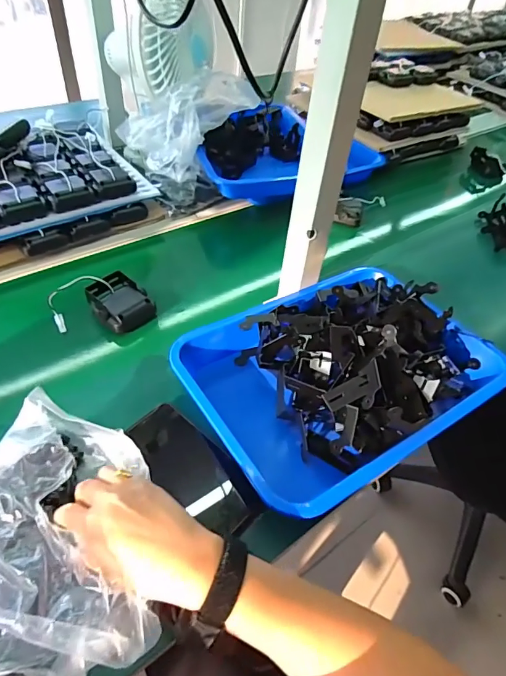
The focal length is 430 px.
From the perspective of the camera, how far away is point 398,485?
124.8cm

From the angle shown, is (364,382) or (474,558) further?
(474,558)

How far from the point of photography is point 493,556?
1105mm

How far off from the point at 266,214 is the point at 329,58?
44.0 cm

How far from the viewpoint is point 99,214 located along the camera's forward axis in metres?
0.720

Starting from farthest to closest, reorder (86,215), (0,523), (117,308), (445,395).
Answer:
1. (86,215)
2. (117,308)
3. (445,395)
4. (0,523)

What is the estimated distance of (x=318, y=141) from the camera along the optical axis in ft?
1.594

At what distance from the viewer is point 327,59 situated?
0.428m

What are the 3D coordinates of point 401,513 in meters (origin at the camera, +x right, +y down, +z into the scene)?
(0.409, 0.484, 1.192)

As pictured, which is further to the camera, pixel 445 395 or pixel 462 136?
pixel 462 136

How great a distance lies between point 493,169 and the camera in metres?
1.046

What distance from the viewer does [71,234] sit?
69.3 centimetres

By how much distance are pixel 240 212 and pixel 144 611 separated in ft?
2.306

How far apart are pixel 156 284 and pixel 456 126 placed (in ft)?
2.792

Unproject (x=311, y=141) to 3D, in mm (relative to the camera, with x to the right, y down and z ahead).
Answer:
(67, -225, 495)

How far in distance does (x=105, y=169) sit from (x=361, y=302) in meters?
0.483

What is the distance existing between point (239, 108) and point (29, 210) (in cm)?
40.5

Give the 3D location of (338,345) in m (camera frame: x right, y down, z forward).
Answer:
(0.100, 0.009, 0.504)

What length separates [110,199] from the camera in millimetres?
724

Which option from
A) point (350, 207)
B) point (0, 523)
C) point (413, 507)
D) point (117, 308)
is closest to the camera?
point (0, 523)

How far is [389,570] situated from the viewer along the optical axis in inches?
44.16

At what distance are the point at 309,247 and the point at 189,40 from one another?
0.472 meters

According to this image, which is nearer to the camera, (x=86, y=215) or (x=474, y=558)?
(x=86, y=215)
